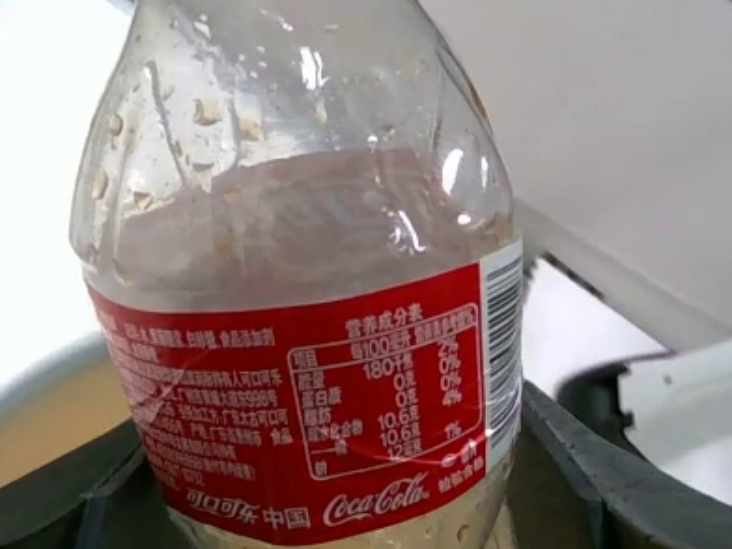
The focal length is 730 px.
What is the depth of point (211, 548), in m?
0.099
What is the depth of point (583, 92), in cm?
72.2
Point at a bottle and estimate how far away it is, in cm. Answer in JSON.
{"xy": [299, 249], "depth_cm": 7.8}
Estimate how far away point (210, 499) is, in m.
0.092
